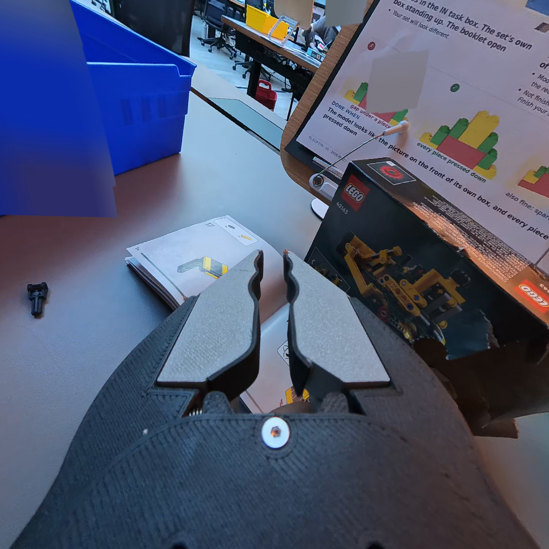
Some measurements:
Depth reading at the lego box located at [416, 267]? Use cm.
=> 14.8
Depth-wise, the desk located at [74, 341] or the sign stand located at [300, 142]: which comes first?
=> desk
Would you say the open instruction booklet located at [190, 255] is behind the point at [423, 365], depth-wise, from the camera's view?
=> yes
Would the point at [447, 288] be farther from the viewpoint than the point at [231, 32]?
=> no
